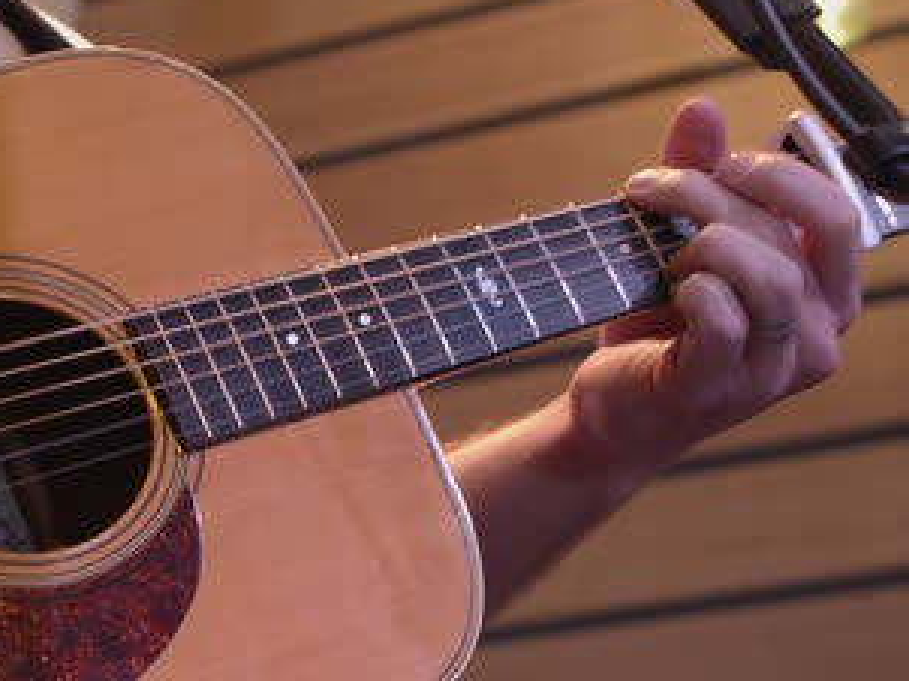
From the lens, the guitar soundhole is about 80.6 centimeters away.
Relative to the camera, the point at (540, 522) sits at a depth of 97.6 centimeters.
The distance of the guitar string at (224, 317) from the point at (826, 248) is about 25.4 centimeters.
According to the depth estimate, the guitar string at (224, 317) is 83.1 centimeters from the camera.
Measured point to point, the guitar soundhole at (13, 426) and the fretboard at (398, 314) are 15.4 centimeters apart.
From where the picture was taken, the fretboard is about 86.4 centimeters away.
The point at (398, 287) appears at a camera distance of 87.3 centimeters.
